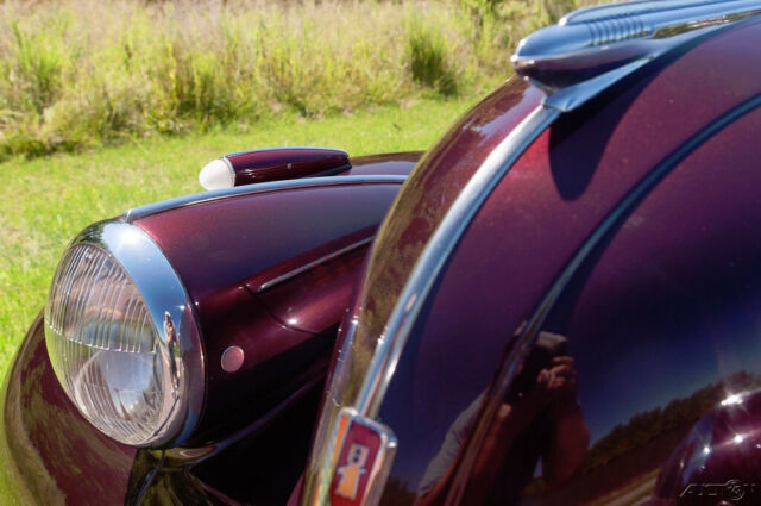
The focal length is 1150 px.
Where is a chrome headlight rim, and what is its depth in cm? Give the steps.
Position in the image: (158, 307)
Endpoints: (123, 222), (192, 431)
Span in the image = sqrt((192 - 123)^2 + (431 - 222)^2) = 220 px
Real span ≈ 20.5 cm
Depth = focal length * real span / span in the image = 1150 * 20.5 / 220 = 107.2 cm
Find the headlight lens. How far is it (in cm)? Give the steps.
Position in the image: (124, 337)
Endpoints: (95, 227), (150, 444)
Span in the image = sqrt((150 - 95)^2 + (444 - 227)^2) = 224 px
Real span ≈ 20.9 cm
Depth = focal length * real span / span in the image = 1150 * 20.9 / 224 = 107.3 cm
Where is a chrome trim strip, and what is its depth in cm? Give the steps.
Position in the image: (255, 189)
Endpoints: (121, 216), (404, 177)
Span in the image = sqrt((404 - 121)^2 + (216 - 177)^2) = 286 px
Real span ≈ 29.7 cm
Depth = focal length * real span / span in the image = 1150 * 29.7 / 286 = 119.4 cm
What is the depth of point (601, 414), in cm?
84.3
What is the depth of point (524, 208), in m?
0.875
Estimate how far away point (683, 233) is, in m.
0.858
